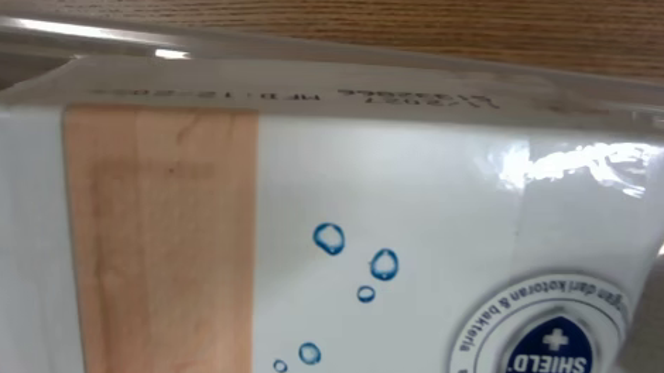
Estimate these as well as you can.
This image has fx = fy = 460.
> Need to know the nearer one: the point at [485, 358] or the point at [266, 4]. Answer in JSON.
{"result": "point at [485, 358]"}
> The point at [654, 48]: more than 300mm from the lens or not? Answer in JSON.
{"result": false}
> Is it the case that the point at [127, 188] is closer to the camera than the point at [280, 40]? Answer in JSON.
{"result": true}
